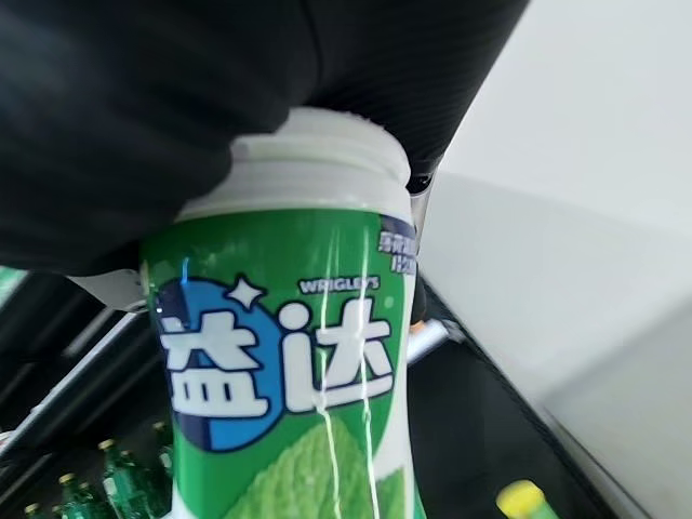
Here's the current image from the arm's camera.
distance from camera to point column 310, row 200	2.5 inches
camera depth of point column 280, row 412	2.4 inches
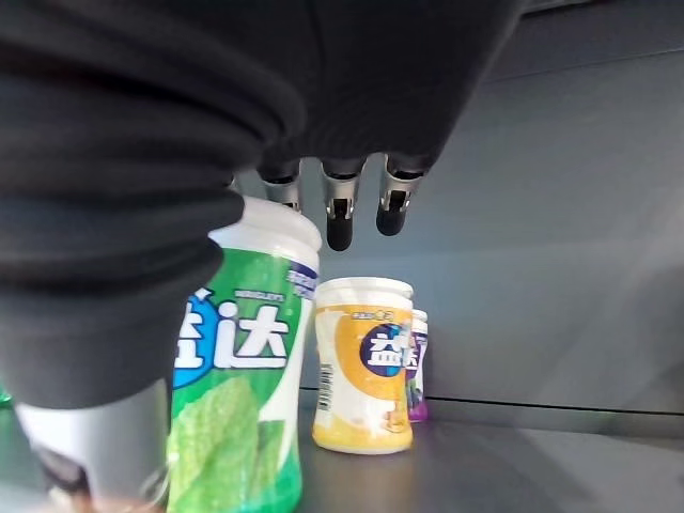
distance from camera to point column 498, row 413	11.4 inches
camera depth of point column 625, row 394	10.5 inches
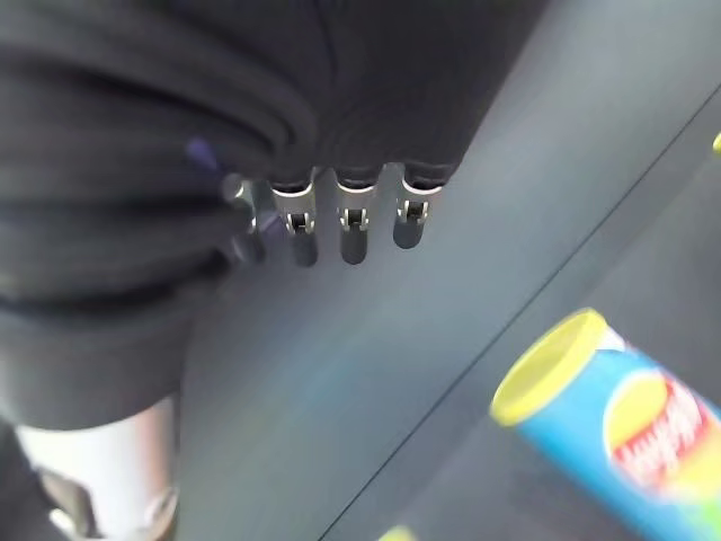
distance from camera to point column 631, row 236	13.3 inches
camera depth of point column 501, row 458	13.4 inches
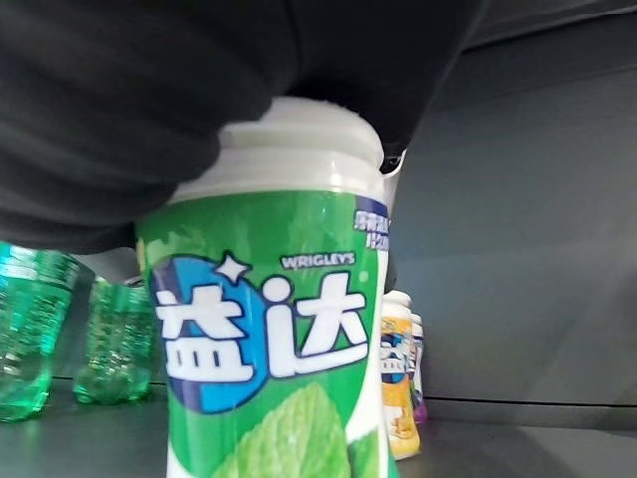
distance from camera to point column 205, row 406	2.5 inches
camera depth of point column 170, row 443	2.8 inches
